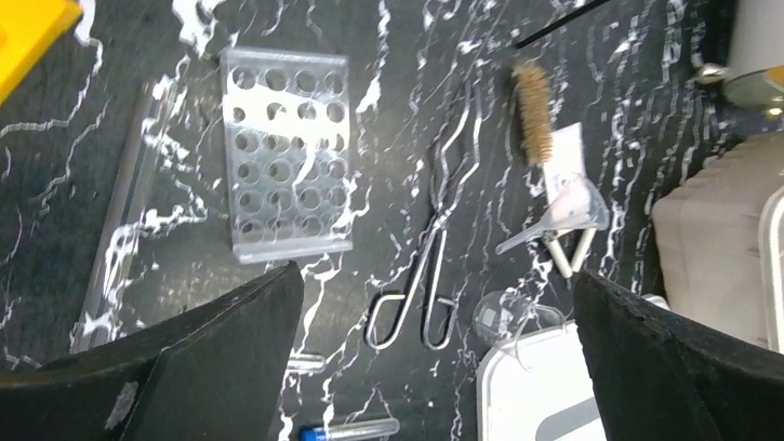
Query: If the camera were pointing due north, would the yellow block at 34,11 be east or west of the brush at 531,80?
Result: west
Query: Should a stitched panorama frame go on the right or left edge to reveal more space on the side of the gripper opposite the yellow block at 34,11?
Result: right
